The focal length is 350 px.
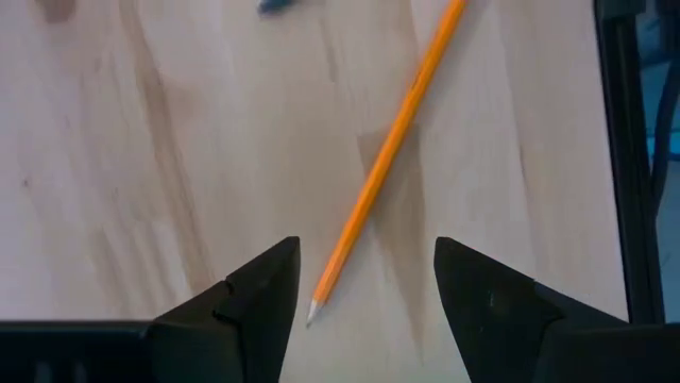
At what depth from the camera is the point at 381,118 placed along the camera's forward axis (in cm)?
16.9

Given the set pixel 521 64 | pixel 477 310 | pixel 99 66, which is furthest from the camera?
pixel 521 64

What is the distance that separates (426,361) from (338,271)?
0.071m

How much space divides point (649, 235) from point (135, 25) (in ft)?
0.939

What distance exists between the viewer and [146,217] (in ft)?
0.531

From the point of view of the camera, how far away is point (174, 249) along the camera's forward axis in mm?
165

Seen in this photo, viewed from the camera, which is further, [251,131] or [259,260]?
[251,131]

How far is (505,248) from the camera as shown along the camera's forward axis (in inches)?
7.20

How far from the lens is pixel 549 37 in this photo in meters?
0.174

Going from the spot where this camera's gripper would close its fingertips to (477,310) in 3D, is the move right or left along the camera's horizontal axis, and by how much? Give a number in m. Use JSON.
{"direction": "right", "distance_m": 0.022}

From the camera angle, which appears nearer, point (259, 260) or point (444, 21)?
point (259, 260)

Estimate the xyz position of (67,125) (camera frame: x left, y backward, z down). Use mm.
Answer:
(125, -155, -32)

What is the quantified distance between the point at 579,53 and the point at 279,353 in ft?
0.659

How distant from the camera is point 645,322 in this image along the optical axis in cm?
19.7

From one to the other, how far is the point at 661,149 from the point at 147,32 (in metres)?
0.268

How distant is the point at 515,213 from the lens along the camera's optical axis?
18.2 centimetres

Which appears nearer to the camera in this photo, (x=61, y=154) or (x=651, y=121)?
(x=61, y=154)

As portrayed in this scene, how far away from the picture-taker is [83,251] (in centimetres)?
16.0

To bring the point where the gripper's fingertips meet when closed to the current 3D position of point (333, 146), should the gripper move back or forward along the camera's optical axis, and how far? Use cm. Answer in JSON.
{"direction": "forward", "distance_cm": 5.8}

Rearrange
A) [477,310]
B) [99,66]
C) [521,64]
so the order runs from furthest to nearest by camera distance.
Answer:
[521,64] > [99,66] > [477,310]

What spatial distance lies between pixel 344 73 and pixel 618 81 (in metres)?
0.145

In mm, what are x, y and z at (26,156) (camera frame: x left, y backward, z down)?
(143, -154, -17)

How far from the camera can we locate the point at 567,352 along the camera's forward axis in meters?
0.055

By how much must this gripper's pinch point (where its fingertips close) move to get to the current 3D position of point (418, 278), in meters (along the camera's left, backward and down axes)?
(-0.029, -0.070, 0.024)

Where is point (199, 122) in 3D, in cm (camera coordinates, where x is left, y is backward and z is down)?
(6.7, -16.0, -3.4)

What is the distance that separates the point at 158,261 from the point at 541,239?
19.7 cm

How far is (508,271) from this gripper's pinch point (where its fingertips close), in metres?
0.041
